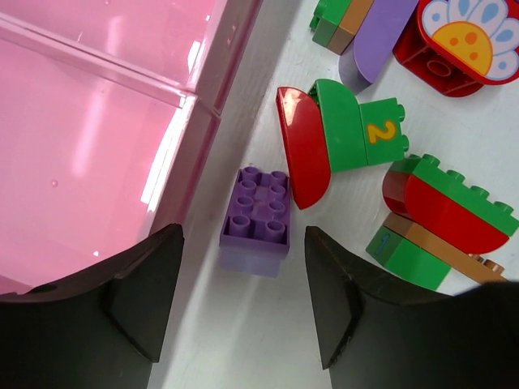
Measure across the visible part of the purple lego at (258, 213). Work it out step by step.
Physical size ≈ 5.9 cm
Edges: (249, 273), (265, 173)
Size in the image = √((265 − 249)² + (273 − 173)²) = 101 px
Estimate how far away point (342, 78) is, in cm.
18.4
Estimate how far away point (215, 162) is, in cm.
19.6
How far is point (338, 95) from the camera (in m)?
0.16
